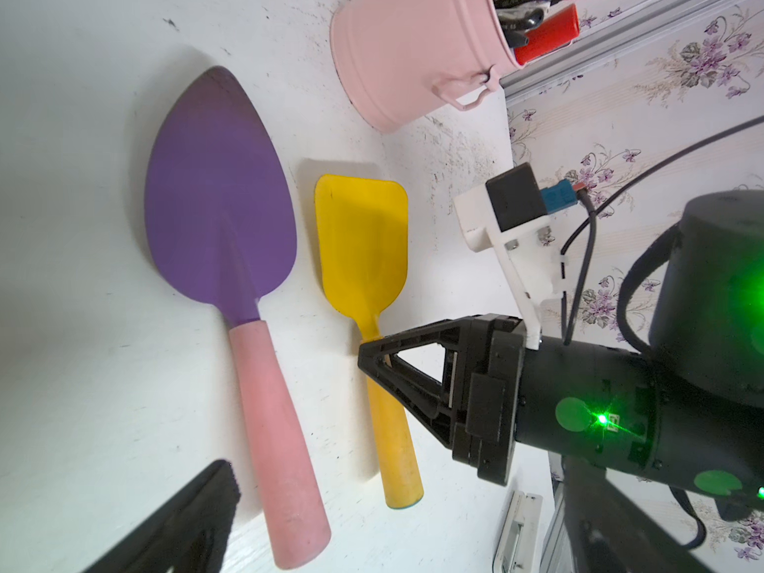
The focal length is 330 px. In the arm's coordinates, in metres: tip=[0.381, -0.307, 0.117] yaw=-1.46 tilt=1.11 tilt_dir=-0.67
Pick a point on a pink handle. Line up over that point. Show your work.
Pink handle: at (278, 445)
Where the gripper would land: (221, 434)
Error right in the image ≈ 0.016 m
Error up in the image ≈ -0.005 m
Image right, in the arm's axes = (cos(yaw), sin(yaw)) = (cos(-1.46), sin(-1.46)) = (0.111, -0.994)
Image up, in the arm's axes = (-sin(yaw), cos(yaw)) = (0.994, 0.111)
Move = error right × image right + error up × image up = 0.016 × (0.111, -0.994) + (-0.005) × (0.994, 0.111) = (-0.003, -0.016) m
Goal = tip + move = (0.381, -0.307) + (-0.003, -0.016) = (0.378, -0.323) m
Distance to move = √((-0.003)² + (-0.016)²) = 0.016 m
Lined up to begin with (within 0.02 m)? 0.016 < 0.02, so yes
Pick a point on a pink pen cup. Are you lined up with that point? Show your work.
Pink pen cup: at (400, 62)
Where the gripper would land: (221, 434)
Error right in the image ≈ 0.068 m
Error up in the image ≈ 0.219 m
Image right, in the arm's axes = (cos(yaw), sin(yaw)) = (cos(-1.46), sin(-1.46)) = (0.111, -0.994)
Image up, in the arm's axes = (-sin(yaw), cos(yaw)) = (0.994, 0.111)
Move = error right × image right + error up × image up = 0.068 × (0.111, -0.994) + 0.219 × (0.994, 0.111) = (0.225, -0.043) m
Goal = tip + move = (0.381, -0.307) + (0.225, -0.043) = (0.606, -0.350) m
Distance to move = √(0.225² + (-0.043)²) = 0.229 m
Lined up (within 0.02 m)? 0.229 ≥ 0.02, so no
